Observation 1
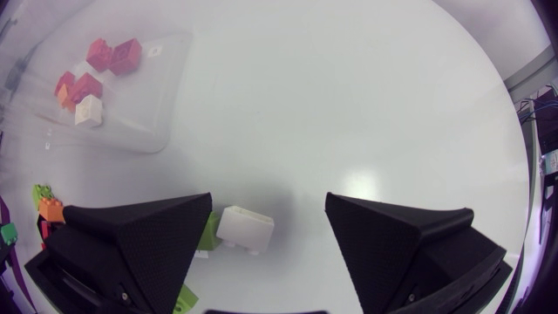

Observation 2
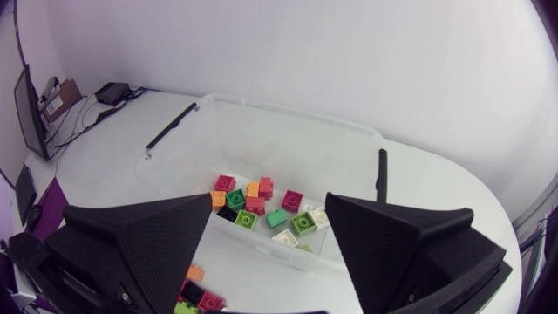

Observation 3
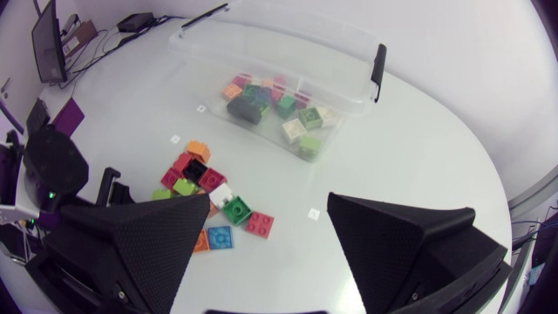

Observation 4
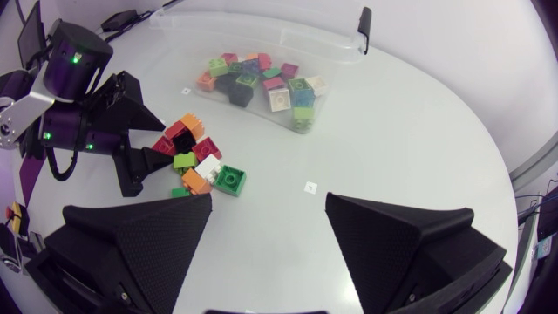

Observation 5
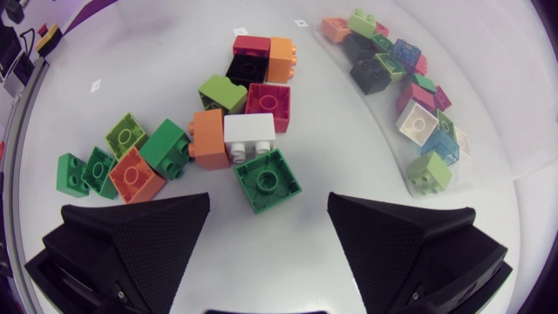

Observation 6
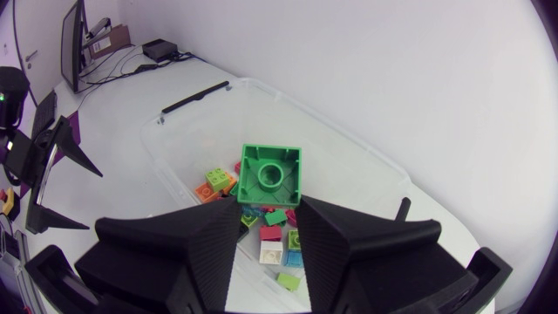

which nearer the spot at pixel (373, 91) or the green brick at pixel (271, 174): The green brick at pixel (271, 174)
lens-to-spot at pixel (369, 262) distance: 0.038 metres
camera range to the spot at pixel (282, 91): 0.570 metres
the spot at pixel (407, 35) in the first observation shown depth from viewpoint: 0.192 metres
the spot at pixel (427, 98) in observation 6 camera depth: 0.306 metres
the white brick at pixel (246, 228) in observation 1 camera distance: 0.110 metres
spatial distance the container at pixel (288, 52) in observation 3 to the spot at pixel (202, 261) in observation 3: 0.383 metres
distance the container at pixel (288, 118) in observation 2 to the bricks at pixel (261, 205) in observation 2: 0.152 metres
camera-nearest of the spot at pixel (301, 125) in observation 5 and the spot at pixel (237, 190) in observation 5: The spot at pixel (237, 190) in observation 5
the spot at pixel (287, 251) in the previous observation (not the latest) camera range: 0.123 metres
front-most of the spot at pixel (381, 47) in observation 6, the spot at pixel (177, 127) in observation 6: The spot at pixel (177, 127) in observation 6
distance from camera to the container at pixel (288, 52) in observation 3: 0.345 metres
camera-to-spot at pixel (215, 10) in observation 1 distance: 0.190 metres
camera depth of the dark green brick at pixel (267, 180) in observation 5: 0.126 metres
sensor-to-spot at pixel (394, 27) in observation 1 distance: 0.194 metres
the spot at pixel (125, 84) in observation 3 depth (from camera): 0.450 metres
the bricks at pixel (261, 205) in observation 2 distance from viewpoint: 0.325 metres
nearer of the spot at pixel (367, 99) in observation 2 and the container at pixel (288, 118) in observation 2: The container at pixel (288, 118) in observation 2
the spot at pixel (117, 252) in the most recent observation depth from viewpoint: 0.034 metres
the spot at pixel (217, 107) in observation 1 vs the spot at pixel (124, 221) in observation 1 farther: The spot at pixel (217, 107) in observation 1
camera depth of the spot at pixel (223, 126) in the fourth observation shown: 0.318 metres
